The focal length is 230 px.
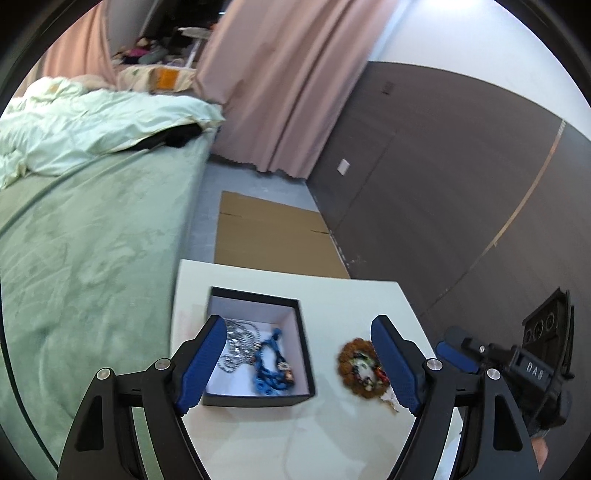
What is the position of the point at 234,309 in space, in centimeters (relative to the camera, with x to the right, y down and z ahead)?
(-7.3, 6.0, 25.0)

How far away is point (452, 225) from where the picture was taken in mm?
661

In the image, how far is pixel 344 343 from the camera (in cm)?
30.8

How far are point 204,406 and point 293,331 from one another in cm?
13.0

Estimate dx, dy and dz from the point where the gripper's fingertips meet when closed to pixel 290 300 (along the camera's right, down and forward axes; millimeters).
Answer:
(-8, 14, 122)

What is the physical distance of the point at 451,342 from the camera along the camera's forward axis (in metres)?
0.149

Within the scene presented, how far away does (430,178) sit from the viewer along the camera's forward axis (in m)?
0.757

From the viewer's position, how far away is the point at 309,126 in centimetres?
138.2

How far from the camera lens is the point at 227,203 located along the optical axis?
46.82 inches

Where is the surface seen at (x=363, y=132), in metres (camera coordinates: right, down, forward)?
(0.393, -0.746, 1.173)

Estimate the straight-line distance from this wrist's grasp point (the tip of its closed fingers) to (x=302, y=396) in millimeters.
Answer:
100

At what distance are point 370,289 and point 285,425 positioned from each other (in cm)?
29.8

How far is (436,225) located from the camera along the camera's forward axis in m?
0.725

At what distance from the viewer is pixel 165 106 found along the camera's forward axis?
49.6cm

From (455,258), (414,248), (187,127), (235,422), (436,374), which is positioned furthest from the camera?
(414,248)

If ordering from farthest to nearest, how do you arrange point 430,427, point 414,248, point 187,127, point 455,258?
point 414,248 → point 455,258 → point 187,127 → point 430,427

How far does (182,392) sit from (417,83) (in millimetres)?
1342

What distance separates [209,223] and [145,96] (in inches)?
27.99

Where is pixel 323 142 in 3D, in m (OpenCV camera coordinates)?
(0.186, -0.834, 1.502)

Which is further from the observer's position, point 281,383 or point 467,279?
point 467,279

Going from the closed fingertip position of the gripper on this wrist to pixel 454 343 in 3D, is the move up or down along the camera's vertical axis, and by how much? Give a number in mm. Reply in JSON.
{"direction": "down", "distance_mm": 37}

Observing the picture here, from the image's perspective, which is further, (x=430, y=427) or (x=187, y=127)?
(x=187, y=127)

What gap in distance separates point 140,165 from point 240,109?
108.1cm

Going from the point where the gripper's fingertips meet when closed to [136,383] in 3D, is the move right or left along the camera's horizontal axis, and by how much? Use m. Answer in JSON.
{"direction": "left", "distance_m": 0.060}

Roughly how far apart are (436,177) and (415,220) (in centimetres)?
19.9

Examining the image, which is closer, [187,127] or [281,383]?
[281,383]

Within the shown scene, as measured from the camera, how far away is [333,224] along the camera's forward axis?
4.451 feet
